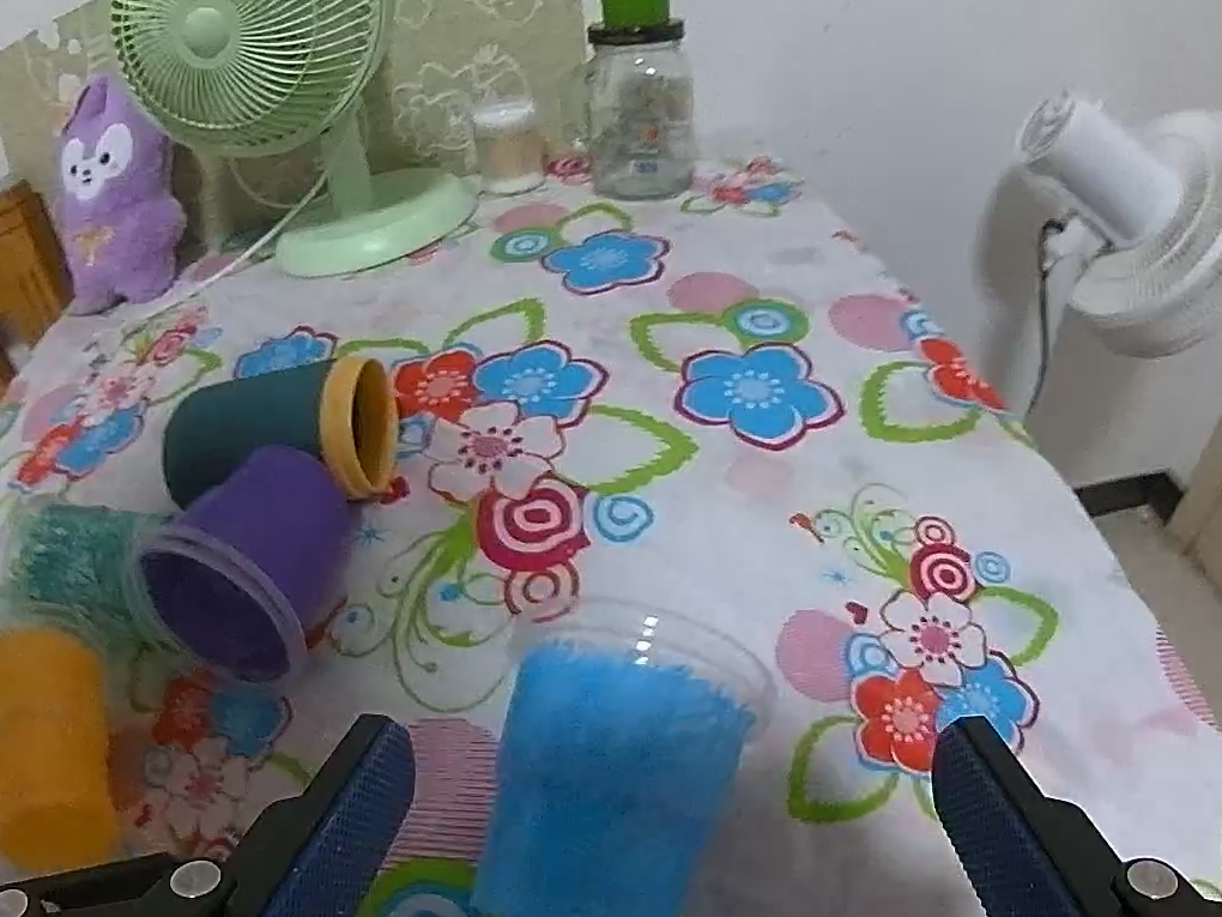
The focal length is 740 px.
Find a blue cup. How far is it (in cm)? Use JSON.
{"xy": [633, 710], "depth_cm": 16.9}
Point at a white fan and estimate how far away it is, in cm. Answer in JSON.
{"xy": [1179, 228], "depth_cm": 52.9}
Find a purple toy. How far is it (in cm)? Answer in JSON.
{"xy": [121, 223], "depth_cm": 46.1}
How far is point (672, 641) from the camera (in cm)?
26.1
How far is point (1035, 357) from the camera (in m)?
0.723
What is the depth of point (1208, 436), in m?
1.145
